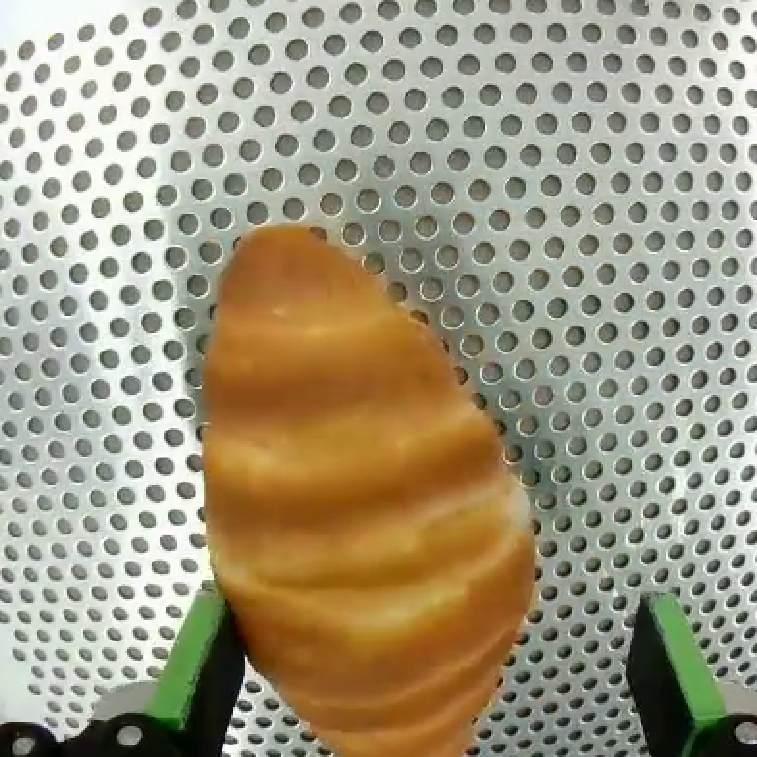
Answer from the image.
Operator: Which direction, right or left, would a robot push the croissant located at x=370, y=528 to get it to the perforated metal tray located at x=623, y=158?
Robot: right
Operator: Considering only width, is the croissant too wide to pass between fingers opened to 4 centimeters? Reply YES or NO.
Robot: YES
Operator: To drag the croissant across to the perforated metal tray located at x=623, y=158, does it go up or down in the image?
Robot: up
